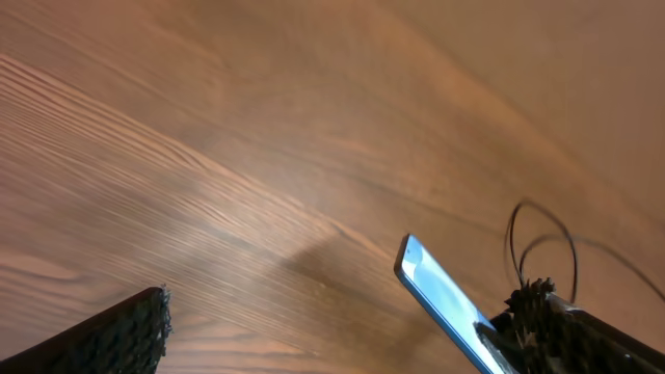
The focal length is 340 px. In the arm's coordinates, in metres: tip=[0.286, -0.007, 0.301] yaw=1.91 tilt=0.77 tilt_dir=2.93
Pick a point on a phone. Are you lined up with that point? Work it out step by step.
Phone: pixel (430, 285)
Where the gripper would land, going straight down: (202, 262)
Error right in the picture: about 0.164 m
Error up in the picture: about -0.013 m
Picture right, in the arm's axes = (cos(yaw), sin(yaw)) = (cos(1.91), sin(1.91)) = (-0.333, 0.943)
Picture up, in the arm's axes = (-sin(yaw), cos(yaw)) = (-0.943, -0.333)
Move = error right * picture right + error up * picture up = 0.164 * (-0.333, 0.943) + (-0.013) * (-0.943, -0.333) = (-0.042, 0.159) m
New position = tip + move = (0.286, -0.007) + (-0.042, 0.159) = (0.244, 0.152) m
Length of the move = sqrt((-0.042)^2 + 0.159^2) = 0.164 m
Lined up (within 0.02 m)? 0.164 >= 0.02, so no
